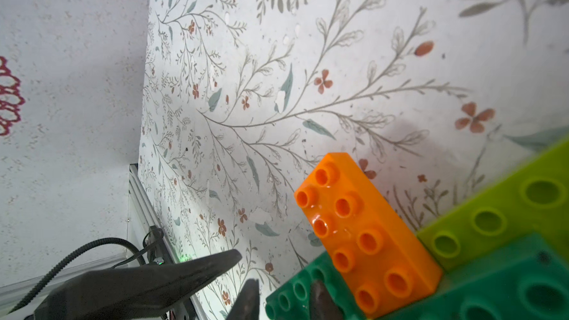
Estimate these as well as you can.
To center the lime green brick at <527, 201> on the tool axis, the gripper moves 7.7 centimeters to the right and 4.9 centimeters up.
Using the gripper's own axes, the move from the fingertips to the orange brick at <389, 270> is 3.8 centimeters to the right, 2.3 centimeters up and 0.7 centimeters back.
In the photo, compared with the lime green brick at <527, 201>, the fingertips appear lower.
